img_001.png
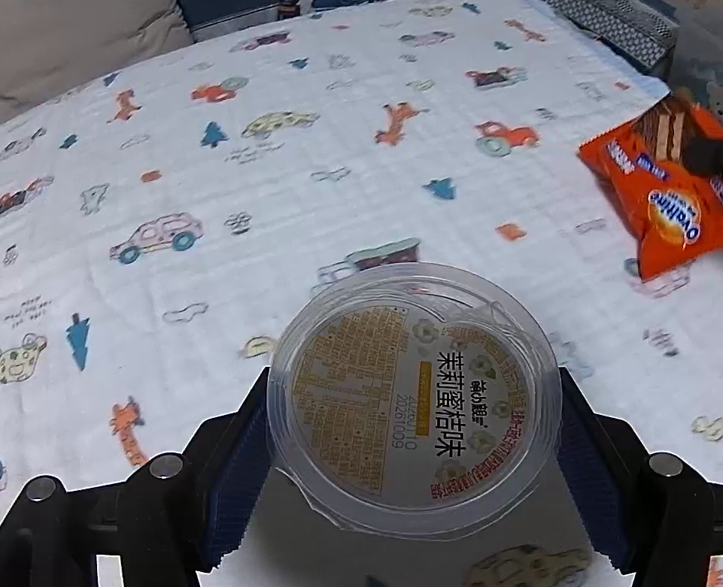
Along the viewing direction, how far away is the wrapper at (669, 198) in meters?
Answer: about 0.196 m
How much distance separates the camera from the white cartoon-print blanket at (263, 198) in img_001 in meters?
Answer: about 0.246 m
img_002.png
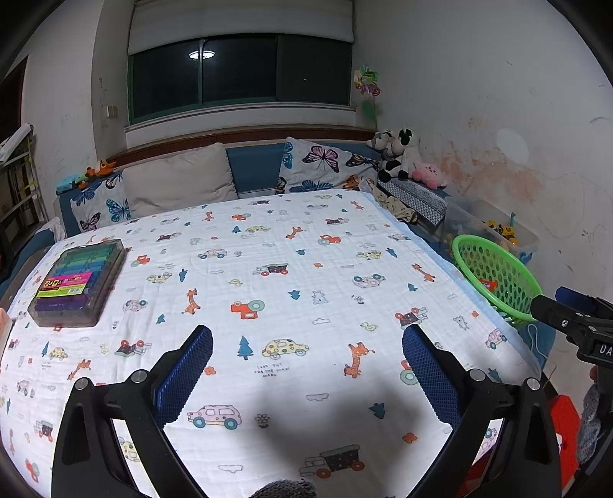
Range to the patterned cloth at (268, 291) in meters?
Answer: about 0.328 m
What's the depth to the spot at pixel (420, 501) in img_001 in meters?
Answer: about 0.090 m
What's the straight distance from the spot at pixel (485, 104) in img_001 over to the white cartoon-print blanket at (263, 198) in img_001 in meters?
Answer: about 0.168 m
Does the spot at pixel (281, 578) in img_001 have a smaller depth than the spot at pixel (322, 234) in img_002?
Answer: yes
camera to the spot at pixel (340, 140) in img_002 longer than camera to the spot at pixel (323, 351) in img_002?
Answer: yes
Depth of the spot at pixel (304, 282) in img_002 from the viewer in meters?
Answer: about 0.347 m
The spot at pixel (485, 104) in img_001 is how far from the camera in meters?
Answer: about 0.296 m
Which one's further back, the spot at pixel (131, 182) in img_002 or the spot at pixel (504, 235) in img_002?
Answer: the spot at pixel (131, 182) in img_002
